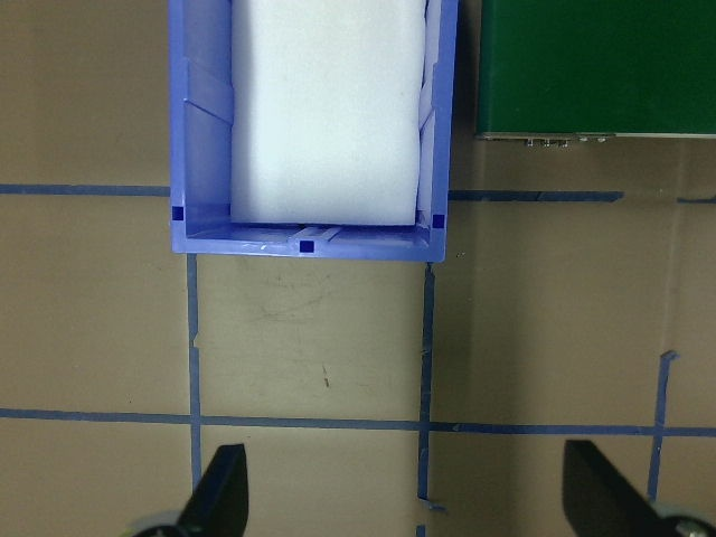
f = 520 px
Operator: How much extra distance from the camera does point column 49, row 275 have compared with point column 520, row 96 (cm)?
Robot: 15.0 cm
Operator: How much extra distance from the camera does point column 436, row 265 have compared with the blue bin at column 314, row 239 (cm)?
Robot: 15.2 cm
Operator: How much extra distance from the camera does point column 536, row 81 have compared with point column 610, row 503 (cm)?
Robot: 34.2 cm
Operator: Depth reading at point column 236, row 38 (cm)?
Robot: 51.8 cm
